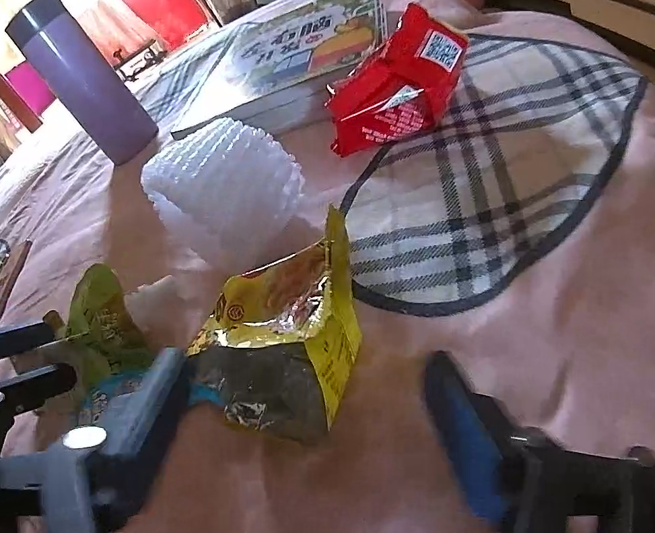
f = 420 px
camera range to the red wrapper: 165 millimetres.
